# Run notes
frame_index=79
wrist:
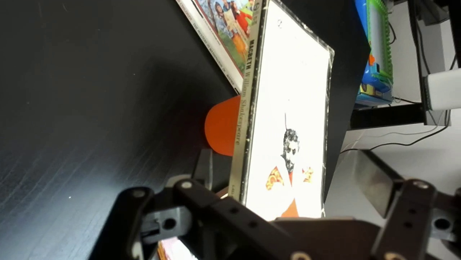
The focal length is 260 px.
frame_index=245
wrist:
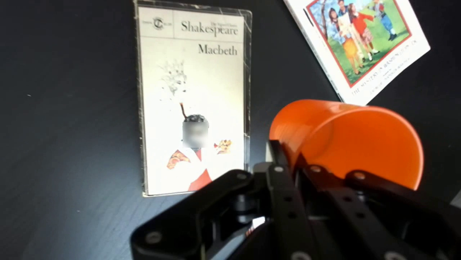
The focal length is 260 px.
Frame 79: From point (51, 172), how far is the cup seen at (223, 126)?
around 5.5 inches
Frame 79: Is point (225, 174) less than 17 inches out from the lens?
yes
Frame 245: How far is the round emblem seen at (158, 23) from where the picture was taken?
around 9.2 inches
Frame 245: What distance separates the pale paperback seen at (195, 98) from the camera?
around 10.0 inches
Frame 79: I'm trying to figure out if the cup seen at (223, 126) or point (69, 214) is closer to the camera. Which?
point (69, 214)
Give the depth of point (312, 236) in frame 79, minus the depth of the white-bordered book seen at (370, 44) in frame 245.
-9.0 inches
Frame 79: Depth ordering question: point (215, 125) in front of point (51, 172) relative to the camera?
no
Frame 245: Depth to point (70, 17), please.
around 8.9 inches
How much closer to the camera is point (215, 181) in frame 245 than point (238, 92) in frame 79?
7.9 inches
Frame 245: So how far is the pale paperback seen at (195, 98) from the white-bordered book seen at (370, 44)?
around 8.7 inches
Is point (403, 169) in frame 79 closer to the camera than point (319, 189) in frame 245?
no
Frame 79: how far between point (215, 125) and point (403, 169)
around 36.3 inches
